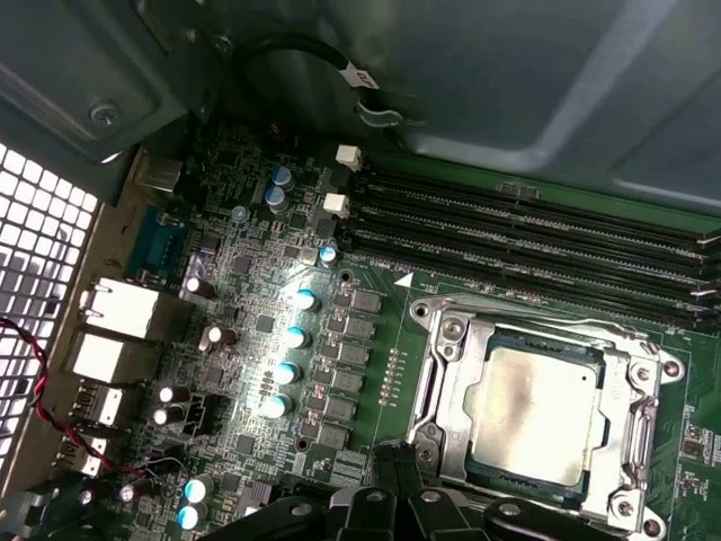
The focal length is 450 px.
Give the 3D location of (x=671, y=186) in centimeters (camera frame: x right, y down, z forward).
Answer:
(11.7, -3.4, 16.4)

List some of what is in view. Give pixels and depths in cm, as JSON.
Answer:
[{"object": "chip", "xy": [540, 406], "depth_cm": 15.7}, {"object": "cover", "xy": [445, 379], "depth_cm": 16.4}]

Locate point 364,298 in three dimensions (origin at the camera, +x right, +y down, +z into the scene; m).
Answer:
(0.002, 0.008, 0.171)

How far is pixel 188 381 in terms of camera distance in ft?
0.576

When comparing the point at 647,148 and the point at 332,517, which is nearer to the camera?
the point at 332,517

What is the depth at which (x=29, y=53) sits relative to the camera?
0.100 m

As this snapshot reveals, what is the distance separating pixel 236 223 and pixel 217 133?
4.3cm

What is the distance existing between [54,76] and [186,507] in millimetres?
142

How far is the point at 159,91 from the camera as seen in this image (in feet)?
0.434

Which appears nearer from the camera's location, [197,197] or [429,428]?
[429,428]

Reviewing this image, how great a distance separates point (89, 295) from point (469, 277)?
0.138 m

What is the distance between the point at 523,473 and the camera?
15.4cm

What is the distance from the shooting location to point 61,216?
13.8cm

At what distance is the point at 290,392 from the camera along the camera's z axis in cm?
17.2

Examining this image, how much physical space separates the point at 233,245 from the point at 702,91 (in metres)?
0.162

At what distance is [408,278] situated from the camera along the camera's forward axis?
0.177 meters

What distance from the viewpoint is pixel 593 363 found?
16.1 centimetres

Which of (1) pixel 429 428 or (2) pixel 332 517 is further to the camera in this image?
(1) pixel 429 428
